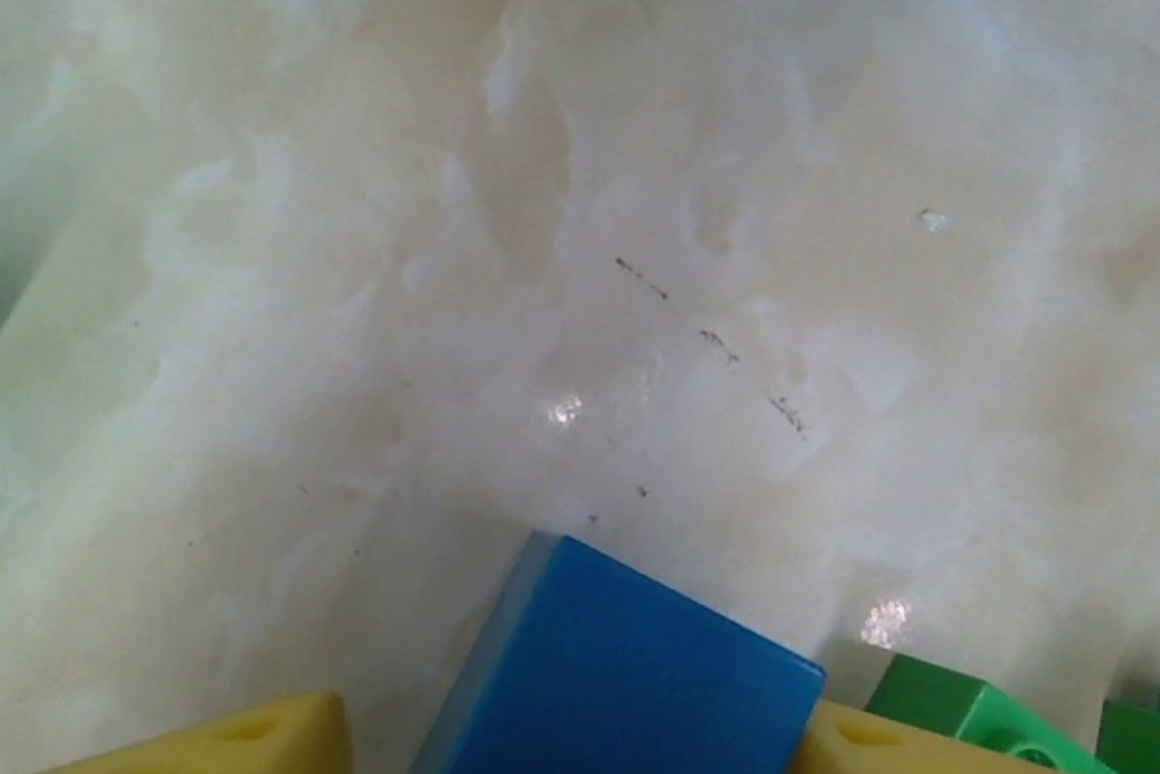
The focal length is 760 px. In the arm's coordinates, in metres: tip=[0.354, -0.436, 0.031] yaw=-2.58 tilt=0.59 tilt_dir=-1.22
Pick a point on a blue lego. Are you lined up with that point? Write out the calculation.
Blue lego: pixel (612, 730)
Where the gripper would land: (557, 733)
Offset right in the image ~ 0.002 m
Offset up in the image ~ 0.006 m
Image right, in the arm's axes = (cos(yaw), sin(yaw)) = (cos(-2.58), sin(-2.58)) = (-0.846, -0.533)
Image up, in the arm's axes = (-sin(yaw), cos(yaw)) = (0.533, -0.846)
Move = offset right * image right + offset up * image up = 0.002 * (-0.846, -0.533) + 0.006 * (0.533, -0.846) = (0.002, -0.006) m
Goal = tip + move = (0.354, -0.436) + (0.002, -0.006) = (0.356, -0.442) m
Length of the move = sqrt(0.002**2 + (-0.006)**2) = 0.006 m
Lined up (within 0.02 m)? 0.006 < 0.02, so yes
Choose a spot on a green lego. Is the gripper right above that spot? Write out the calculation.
Green lego: pixel (968, 721)
Where the gripper would land: (557, 733)
Offset right in the image ~ 0.050 m
Offset up in the image ~ 0.002 m
Image right, in the arm's axes = (cos(yaw), sin(yaw)) = (cos(-2.58), sin(-2.58)) = (-0.846, -0.533)
Image up, in the arm's axes = (-sin(yaw), cos(yaw)) = (0.533, -0.846)
Move = offset right * image right + offset up * image up = 0.050 * (-0.846, -0.533) + 0.002 * (0.533, -0.846) = (-0.041, -0.028) m
Goal = tip + move = (0.354, -0.436) + (-0.041, -0.028) = (0.313, -0.464) m
Length of the move = sqrt((-0.041)**2 + (-0.028)**2) = 0.050 m
Lined up (within 0.02 m)? 0.050 >= 0.02, so no
